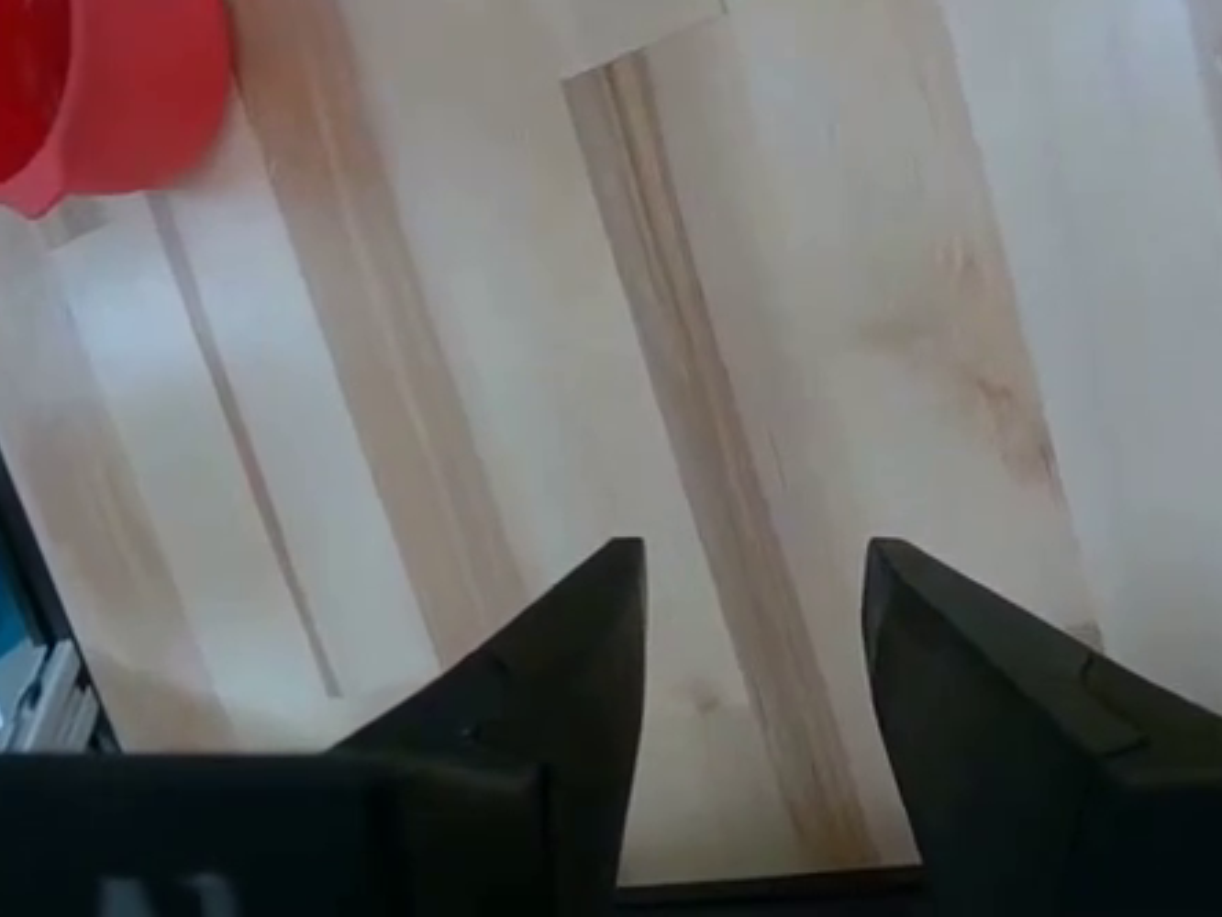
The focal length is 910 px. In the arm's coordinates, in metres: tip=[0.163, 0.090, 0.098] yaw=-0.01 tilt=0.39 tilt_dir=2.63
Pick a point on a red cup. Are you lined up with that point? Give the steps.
Red cup: pixel (31, 81)
Spot straight below the gripper: (880, 437)
Offset right in the image ~ -0.222 m
Offset up in the image ~ 0.088 m
Image right, in the arm's axes = (cos(yaw), sin(yaw)) = (cos(-0.01), sin(-0.01)) = (1.000, -0.010)
Image up, in the arm's axes = (-sin(yaw), cos(yaw)) = (0.010, 1.000)
Move = offset right * image right + offset up * image up = -0.222 * (1.000, -0.010) + 0.088 * (0.010, 1.000) = (-0.221, 0.090) m
New position = tip + move = (0.163, 0.090) + (-0.221, 0.090) = (-0.058, 0.180) m
Distance to move = sqrt((-0.221)**2 + 0.090**2) = 0.239 m
Lined up (within 0.02 m)? 0.239 >= 0.02, so no
